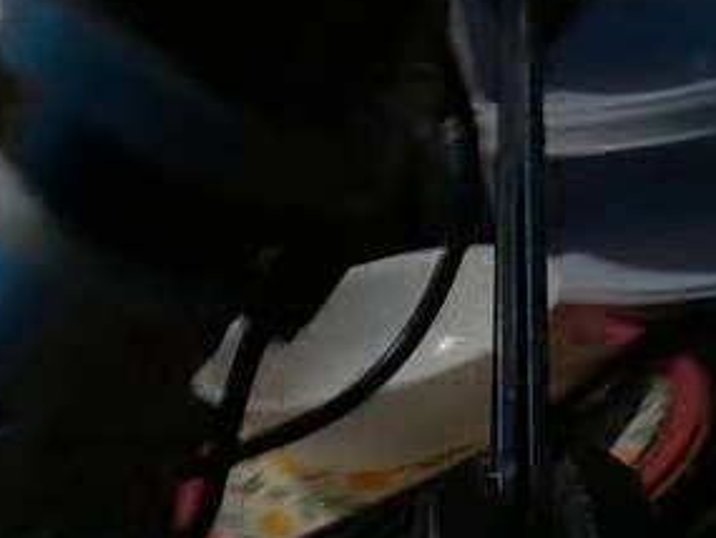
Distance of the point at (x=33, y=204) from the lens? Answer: About 16.5 centimetres
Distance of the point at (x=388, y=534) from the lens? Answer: About 34.6 centimetres
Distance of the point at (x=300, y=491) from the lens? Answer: About 39.8 centimetres
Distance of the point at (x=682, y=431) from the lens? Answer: About 35.3 centimetres
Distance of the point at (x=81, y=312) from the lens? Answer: About 16.9 centimetres
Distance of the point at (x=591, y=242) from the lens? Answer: About 53.1 centimetres
